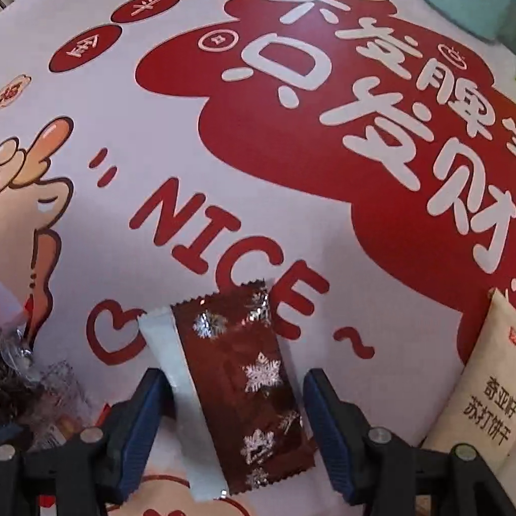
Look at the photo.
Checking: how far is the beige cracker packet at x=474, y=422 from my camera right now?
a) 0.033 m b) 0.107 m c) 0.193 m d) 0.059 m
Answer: b
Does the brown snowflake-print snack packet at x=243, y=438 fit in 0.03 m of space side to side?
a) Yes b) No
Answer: b
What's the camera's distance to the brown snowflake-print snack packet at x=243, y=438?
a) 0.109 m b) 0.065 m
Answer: a
